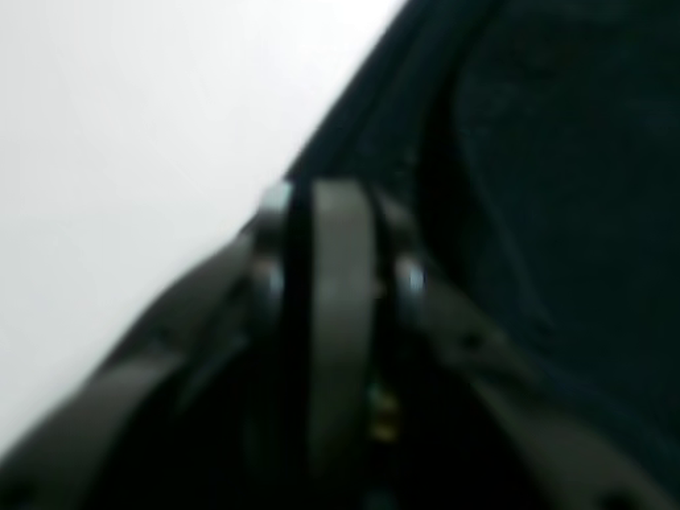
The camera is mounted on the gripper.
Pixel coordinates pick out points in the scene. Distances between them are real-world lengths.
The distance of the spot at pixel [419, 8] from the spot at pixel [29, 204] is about 3.6 inches.
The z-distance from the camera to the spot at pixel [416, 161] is 6.0 inches.
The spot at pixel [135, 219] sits 5.8 inches from the camera.
